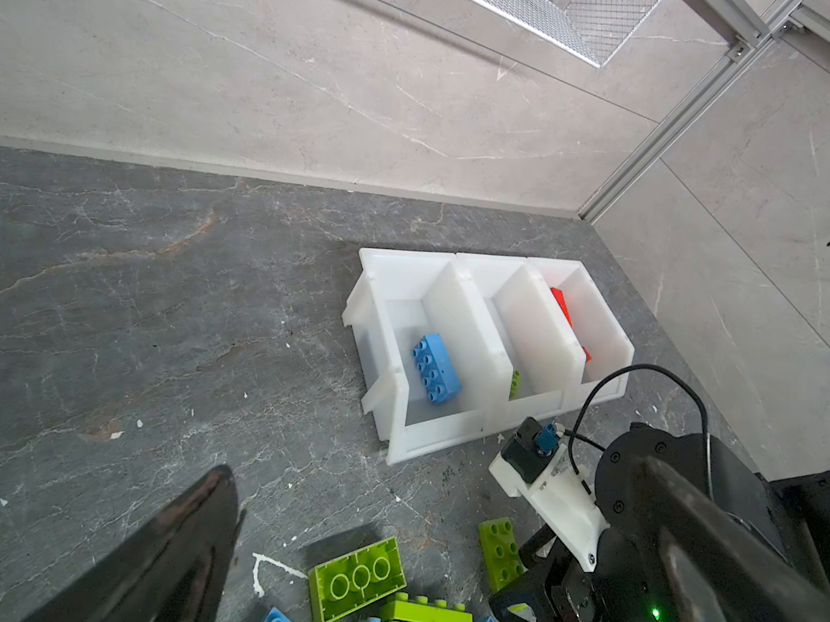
Which sideways direction, left or right, would bring the gripper nearer to the green brick @ (498, 541) as the camera sees it?
right
Suppose a cable pulls the blue brick @ (430, 353) and the narrow lime green lego @ (350, 582) toward the lens at the same speed. Does the narrow lime green lego @ (350, 582) arrive first?
yes
Which side of the narrow lime green lego @ (350, 582) do I put my fingers on to slide it farther from the gripper, right or left, in the camera view?
right
Going sideways from the left border of the picture to the green brick @ (498, 541), would the path cross the narrow lime green lego @ (350, 582)'s horizontal position?
yes
